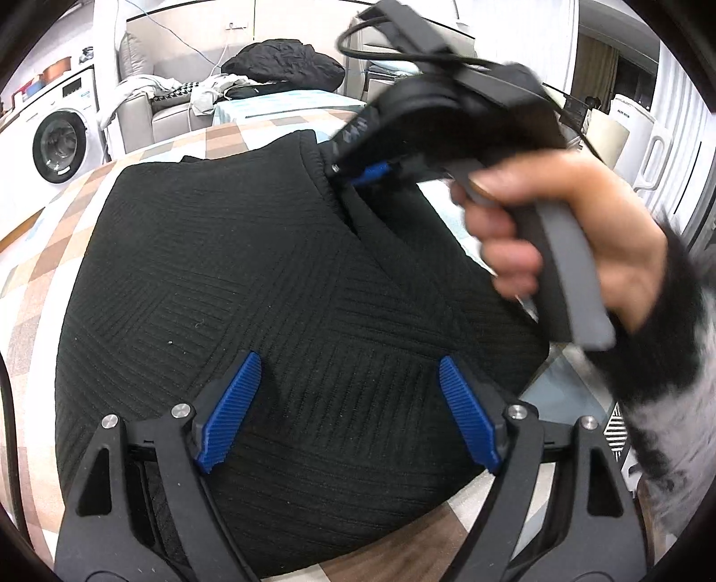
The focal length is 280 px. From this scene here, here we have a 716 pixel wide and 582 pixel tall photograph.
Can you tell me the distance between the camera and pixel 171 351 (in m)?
0.13

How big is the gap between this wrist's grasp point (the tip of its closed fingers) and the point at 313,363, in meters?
0.02

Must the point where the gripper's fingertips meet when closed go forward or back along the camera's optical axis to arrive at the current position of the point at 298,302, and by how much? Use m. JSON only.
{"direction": "forward", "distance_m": 0.024}

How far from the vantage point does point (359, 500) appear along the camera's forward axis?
0.09 meters

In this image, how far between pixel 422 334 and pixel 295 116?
59.4 cm

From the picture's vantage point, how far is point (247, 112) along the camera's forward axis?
0.95 metres

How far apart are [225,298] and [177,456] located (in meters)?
0.11

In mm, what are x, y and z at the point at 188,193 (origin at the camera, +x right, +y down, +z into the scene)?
(-167, -89, 237)

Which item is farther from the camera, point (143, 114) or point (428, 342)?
point (143, 114)

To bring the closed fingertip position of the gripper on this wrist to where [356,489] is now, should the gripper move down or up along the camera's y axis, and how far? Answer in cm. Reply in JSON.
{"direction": "down", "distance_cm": 6.1}

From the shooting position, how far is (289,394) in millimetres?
125

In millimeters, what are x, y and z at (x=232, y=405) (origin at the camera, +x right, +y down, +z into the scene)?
(-43, 46, 86)

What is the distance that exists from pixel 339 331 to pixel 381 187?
12.7cm

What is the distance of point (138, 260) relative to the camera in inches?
6.76

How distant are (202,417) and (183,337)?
0.08m

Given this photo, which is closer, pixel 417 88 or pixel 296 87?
pixel 417 88

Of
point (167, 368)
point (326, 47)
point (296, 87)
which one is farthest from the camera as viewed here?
point (326, 47)

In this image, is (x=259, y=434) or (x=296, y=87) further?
(x=296, y=87)

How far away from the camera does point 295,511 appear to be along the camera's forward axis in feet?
0.29

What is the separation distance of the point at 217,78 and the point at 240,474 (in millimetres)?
1872

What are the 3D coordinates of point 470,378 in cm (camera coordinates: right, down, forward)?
(4.8, 3.9, 9.7)

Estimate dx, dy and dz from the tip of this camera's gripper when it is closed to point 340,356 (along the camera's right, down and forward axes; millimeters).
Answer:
(-5, 5, 8)

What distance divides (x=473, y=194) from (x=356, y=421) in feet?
0.40

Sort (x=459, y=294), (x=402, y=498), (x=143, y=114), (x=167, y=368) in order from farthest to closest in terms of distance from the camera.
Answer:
(x=143, y=114), (x=459, y=294), (x=167, y=368), (x=402, y=498)

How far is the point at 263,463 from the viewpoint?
0.10 metres

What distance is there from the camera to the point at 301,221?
205 mm

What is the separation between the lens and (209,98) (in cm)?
116.7
